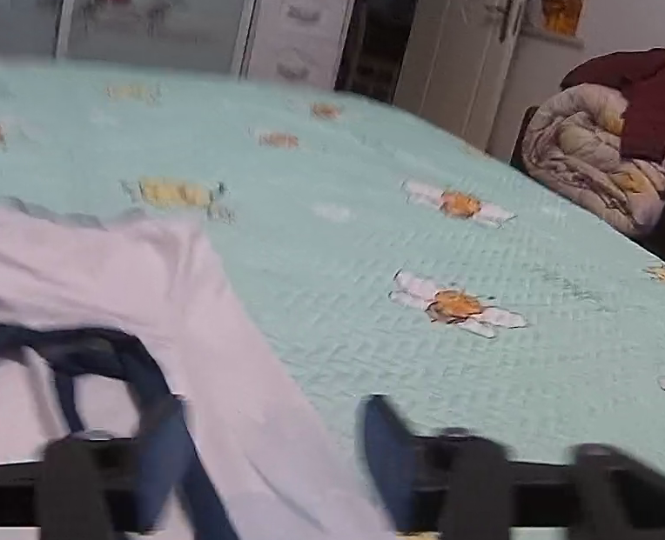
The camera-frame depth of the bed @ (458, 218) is 3.1ft.
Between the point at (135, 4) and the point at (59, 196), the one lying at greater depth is the point at (135, 4).
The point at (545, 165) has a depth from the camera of 5.8ft.
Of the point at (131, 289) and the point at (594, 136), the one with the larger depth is the point at (594, 136).
